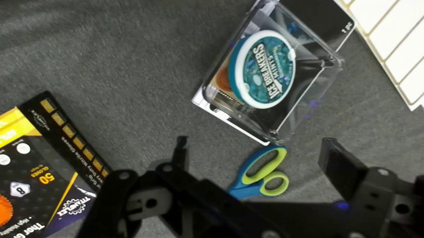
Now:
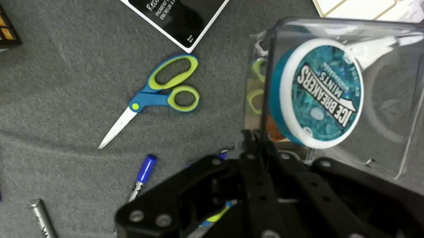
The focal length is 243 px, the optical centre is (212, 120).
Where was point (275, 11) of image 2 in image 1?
[351, 88]
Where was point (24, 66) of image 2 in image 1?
hidden
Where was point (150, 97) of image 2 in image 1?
[241, 192]
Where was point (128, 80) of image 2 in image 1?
[218, 180]
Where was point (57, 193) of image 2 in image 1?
out of view
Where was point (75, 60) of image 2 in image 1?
hidden
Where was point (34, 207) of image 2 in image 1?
out of view
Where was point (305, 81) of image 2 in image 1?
moved
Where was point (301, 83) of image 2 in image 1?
moved
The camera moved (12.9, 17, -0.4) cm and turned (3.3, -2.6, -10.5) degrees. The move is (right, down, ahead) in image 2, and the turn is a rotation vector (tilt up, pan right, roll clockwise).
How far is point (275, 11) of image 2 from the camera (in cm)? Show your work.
Match in image 1: (351, 88)
Lens distortion: small
Without the rotation = (351, 88) rotated by (-3.3, 2.6, 10.5) degrees = (368, 129)
Parallax in y = 129 - 11 = 118 px
Pixels from centre = 129 - 120 = 9 px
Depth = (focal length * move down - pixels from centre * move ahead) / parallax = (243 * 17 - 9 * (-0.4)) / 118 = (4131 - (-3.6)) / 118 = 4134.6 / 118 = 35.0 cm
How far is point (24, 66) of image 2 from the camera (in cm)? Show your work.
Match in image 1: hidden, so can't triangulate
Depth ≈ 33.7 cm
